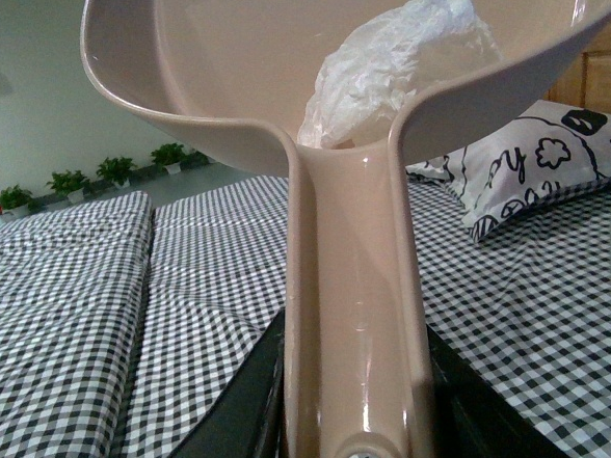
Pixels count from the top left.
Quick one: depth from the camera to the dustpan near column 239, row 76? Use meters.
Close to 0.205 meters.
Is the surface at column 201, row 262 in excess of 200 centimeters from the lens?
Nope.
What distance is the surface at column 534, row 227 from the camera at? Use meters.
Depth: 0.775 meters.
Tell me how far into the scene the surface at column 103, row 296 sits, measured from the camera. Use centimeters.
That's 77.4 centimeters.
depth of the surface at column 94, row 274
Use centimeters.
Approximately 88.2 centimeters.
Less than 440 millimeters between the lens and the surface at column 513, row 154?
Nope.
